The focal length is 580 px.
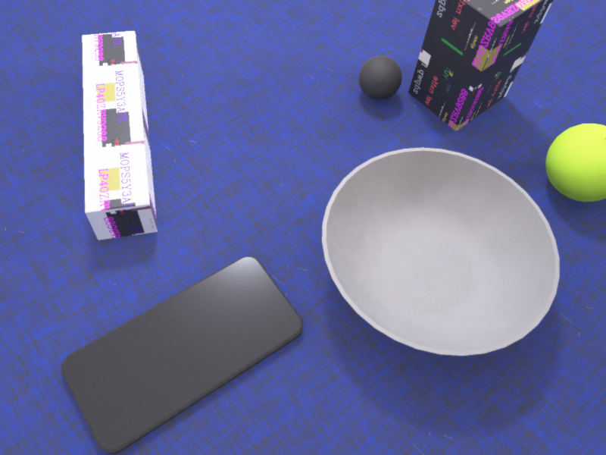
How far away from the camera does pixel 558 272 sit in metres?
0.408

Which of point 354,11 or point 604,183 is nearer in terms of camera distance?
point 604,183

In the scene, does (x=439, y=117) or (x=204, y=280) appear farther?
(x=439, y=117)

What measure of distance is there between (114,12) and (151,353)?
372 millimetres

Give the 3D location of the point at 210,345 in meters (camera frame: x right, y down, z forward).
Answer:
(-0.064, 0.082, 0.406)

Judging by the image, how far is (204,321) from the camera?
0.415 metres

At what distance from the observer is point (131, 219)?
0.438 m

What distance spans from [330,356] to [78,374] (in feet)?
0.566

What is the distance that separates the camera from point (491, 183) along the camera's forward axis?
0.457m

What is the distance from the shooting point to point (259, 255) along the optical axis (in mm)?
455

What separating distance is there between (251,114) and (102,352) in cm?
24.7

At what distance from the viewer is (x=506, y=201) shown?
453mm

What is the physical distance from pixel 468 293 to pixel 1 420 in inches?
13.32

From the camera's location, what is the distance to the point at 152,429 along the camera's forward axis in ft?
1.236

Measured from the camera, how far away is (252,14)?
0.604 meters

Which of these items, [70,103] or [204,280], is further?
[70,103]

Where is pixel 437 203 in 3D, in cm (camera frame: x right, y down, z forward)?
(11.0, -2.0, 47.5)
